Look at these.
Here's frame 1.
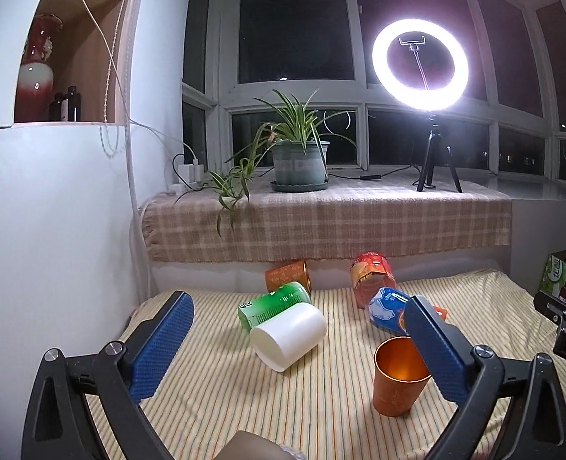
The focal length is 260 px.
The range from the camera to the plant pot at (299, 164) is 56.7 centimetres.
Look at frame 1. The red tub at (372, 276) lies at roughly 41.7 centimetres from the camera.
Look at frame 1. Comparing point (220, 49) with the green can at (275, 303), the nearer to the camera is the green can at (275, 303).
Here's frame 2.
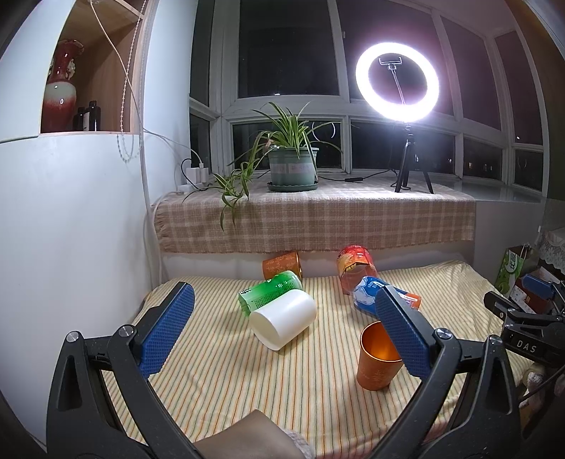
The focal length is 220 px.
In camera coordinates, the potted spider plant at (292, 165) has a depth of 55.1 centimetres.
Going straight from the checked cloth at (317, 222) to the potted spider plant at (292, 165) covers 16.8 centimetres.
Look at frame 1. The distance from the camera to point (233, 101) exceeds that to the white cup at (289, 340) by 80.5 centimetres.
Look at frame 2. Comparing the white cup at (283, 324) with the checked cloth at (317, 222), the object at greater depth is the checked cloth.
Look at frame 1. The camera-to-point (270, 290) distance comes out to 49.7 centimetres.
